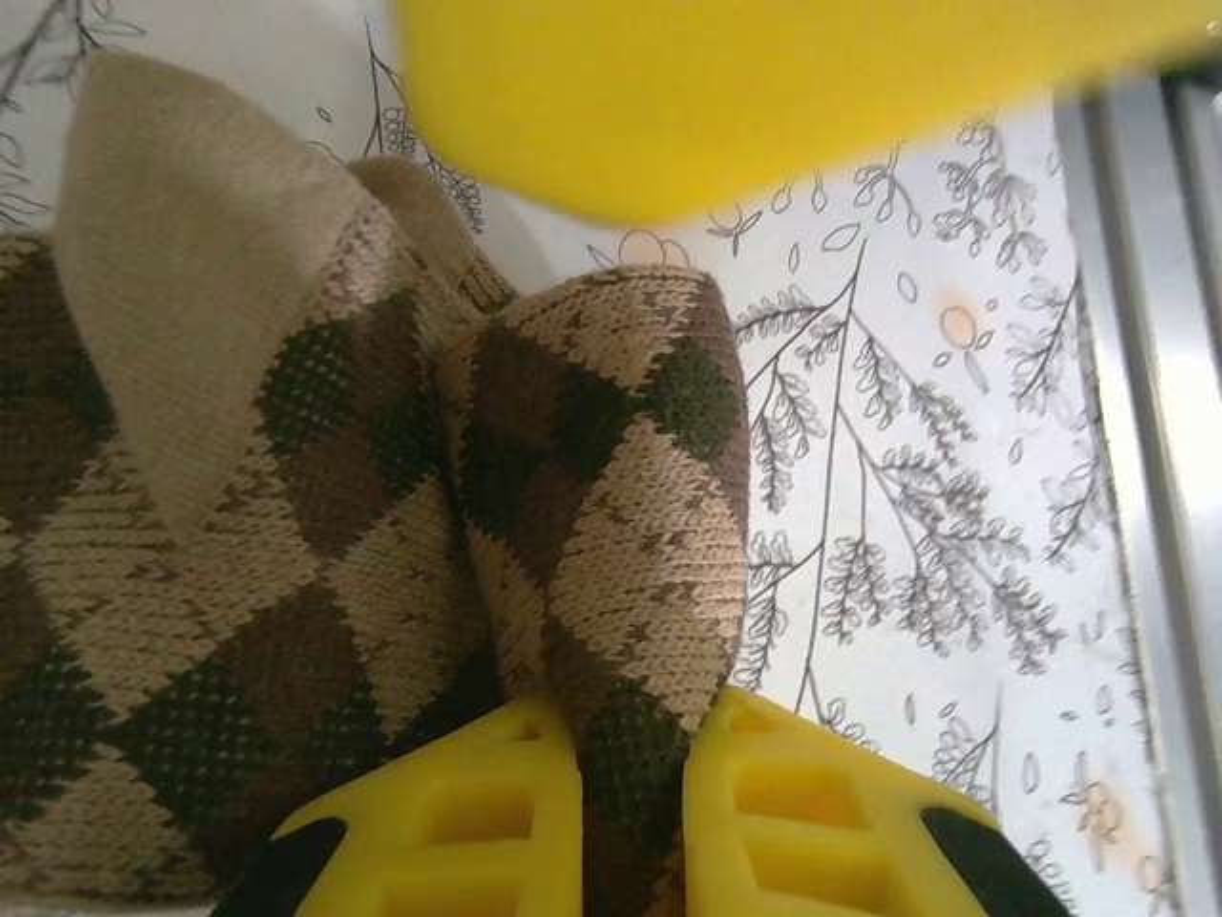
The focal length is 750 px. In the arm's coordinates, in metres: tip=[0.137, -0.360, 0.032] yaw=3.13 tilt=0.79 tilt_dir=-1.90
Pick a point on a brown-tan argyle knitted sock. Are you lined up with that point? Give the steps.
Brown-tan argyle knitted sock: pixel (249, 610)
Spot straight below the gripper: (593, 724)
Error right in the picture ≈ -0.044 m
Error up in the picture ≈ 0.013 m
Picture right, in the arm's axes = (cos(yaw), sin(yaw)) = (cos(3.13), sin(3.13)) = (-1.000, 0.012)
Picture up, in the arm's axes = (-sin(yaw), cos(yaw)) = (-0.012, -1.000)
Move = error right × picture right + error up × picture up = -0.044 × (-1.000, 0.012) + 0.013 × (-0.012, -1.000) = (0.044, -0.014) m
New position = tip + move = (0.137, -0.360) + (0.044, -0.014) = (0.181, -0.374) m
Distance to move = √(0.044² + (-0.014)²) = 0.046 m
Lined up (within 0.02 m)? 0.046 ≥ 0.02, so no
